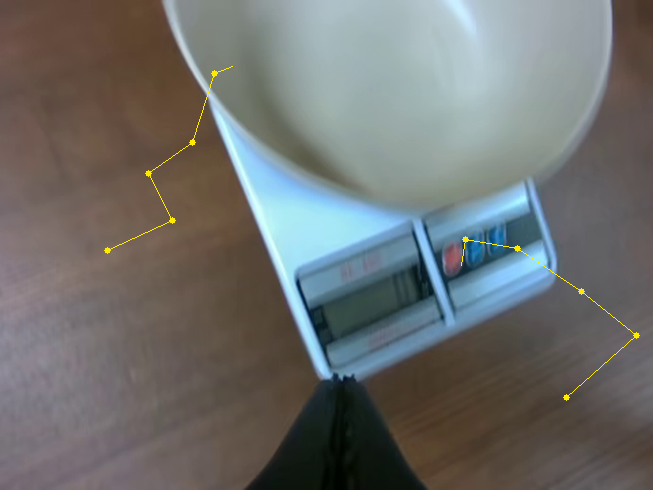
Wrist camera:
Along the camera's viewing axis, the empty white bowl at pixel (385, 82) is 218 mm out.
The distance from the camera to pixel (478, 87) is 219 mm.
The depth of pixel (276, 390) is 233 mm.
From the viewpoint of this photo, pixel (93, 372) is 220 mm away.
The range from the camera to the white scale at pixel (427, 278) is 233 mm.
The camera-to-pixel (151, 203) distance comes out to 233 mm.
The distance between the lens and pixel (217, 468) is 225 mm.
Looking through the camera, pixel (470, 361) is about 253 mm away.
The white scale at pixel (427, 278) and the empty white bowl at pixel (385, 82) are 103 mm apart.
